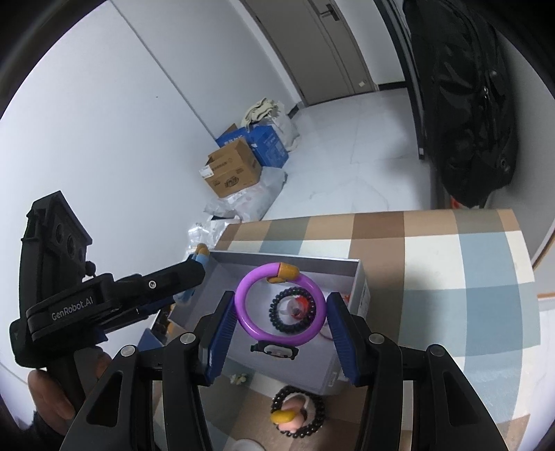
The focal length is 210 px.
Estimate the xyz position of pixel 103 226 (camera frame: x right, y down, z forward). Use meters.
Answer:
(-0.771, -0.065, 0.676)

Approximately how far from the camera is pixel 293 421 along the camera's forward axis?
0.121 metres

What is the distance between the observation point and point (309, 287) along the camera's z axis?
120 mm

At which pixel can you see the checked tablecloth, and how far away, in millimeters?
(450, 312), 133 millimeters

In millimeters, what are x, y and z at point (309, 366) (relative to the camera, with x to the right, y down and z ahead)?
(23, 111, 165)

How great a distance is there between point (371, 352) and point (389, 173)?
0.991 metres

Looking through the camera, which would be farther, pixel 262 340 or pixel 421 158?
pixel 421 158

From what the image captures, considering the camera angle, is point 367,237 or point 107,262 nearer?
point 367,237

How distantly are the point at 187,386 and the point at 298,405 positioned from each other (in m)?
0.136

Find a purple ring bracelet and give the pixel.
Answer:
(242, 314)

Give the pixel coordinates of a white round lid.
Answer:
[246, 445]

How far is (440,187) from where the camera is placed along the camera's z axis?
2.140 ft

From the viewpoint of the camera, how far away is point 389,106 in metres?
1.326

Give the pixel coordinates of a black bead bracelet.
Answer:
(278, 301)

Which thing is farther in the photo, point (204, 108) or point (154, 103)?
point (204, 108)

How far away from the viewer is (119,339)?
2.257ft

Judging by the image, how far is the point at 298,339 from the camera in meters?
0.102

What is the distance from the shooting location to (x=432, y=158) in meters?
0.378

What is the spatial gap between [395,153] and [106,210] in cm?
141.2

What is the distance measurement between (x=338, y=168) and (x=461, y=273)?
1.016 meters

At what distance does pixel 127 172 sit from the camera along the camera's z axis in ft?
2.470
